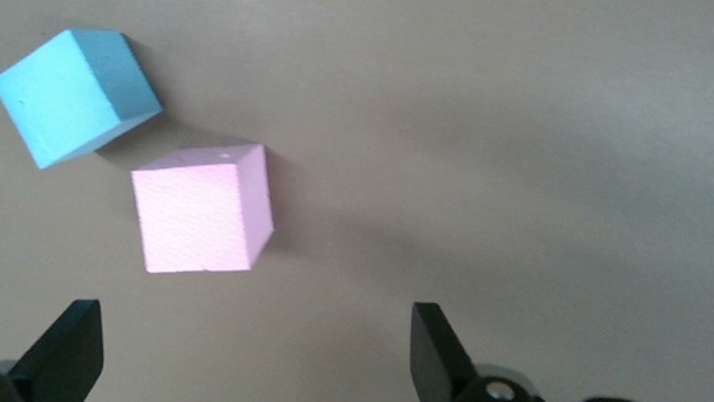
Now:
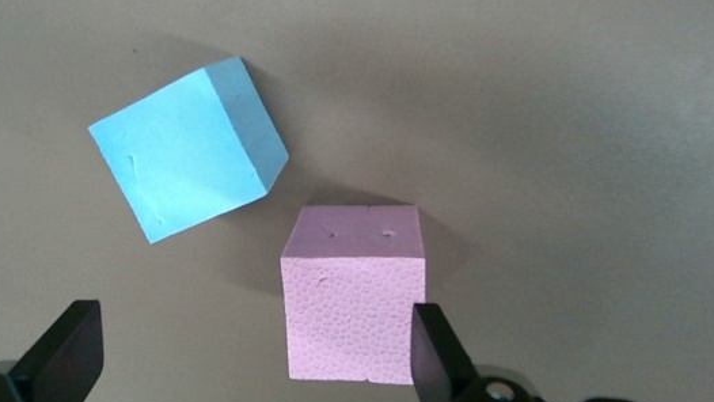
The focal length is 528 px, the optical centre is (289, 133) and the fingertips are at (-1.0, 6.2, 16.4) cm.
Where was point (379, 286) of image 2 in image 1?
[205, 189]
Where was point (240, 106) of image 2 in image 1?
[108, 63]
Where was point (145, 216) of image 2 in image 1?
[36, 147]
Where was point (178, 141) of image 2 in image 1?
[55, 86]
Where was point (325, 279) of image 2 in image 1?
[165, 186]
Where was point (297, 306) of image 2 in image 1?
[147, 210]
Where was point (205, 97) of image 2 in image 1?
[71, 50]
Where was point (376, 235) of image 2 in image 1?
[213, 157]
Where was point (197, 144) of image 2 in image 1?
[68, 87]
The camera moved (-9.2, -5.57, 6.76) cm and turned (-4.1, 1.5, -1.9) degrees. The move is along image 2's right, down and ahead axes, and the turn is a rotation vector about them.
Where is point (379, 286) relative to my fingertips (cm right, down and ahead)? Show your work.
Same point in image 1: (205, 189)
Lens distortion: small
Without the rotation = (205, 189) rotated by (4.1, -1.5, 1.9) degrees = (190, 148)
Shift in x = 190 - 379 = -189 px
Pixels from centre = 190 - 289 = -99 px
Depth = (focal length * move right - pixels from centre * move ahead) / shift = (528 * (-9.2) - (-99) * 6.76) / (-189) = (-4857.6 - (-669.24)) / (-189) = -4188.36 / (-189) = 22.2 cm
Right of the camera = (x - centre x) * depth / focal length = (379 - 289) * 22.2 / 528 = 3.8 cm
Down from the camera = (y - centre y) * depth / focal length = (286 - 133) * 22.2 / 528 = 6.4 cm
From the fingertips = (right, down, depth) - fingertips = (3.8, 6.4, 22.2) - (-1.0, 6.2, 16.4) = (4.8, 0.2, 5.8) cm
Would the fingertips close on that exact spot? no
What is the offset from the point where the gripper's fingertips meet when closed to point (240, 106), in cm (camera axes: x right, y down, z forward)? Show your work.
Same point in image 1: (108, 63)
Lens distortion: small
Without the rotation = (108, 63) rotated by (4.1, -1.5, 1.9) degrees = (93, 17)
Shift in x = 93 - 240 = -147 px
Pixels from centre = 93 - 289 = -196 px
Depth = (focal length * move right - pixels from centre * move ahead) / shift = (528 * (-9.2) - (-196) * 6.76) / (-147) = (-4857.6 - (-1324.96)) / (-147) = -3532.64 / (-147) = 24.0 cm
Right of the camera = (x - centre x) * depth / focal length = (240 - 289) * 24.0 / 528 = -2.2 cm
Down from the camera = (y - centre y) * depth / focal length = (106 - 133) * 24.0 / 528 = -1.2 cm
From the fingertips = (right, down, depth) - fingertips = (-2.2, -1.2, 24.0) - (-1.0, 6.2, 16.4) = (-1.2, -7.4, 7.6) cm
Would the fingertips close on that exact spot? no
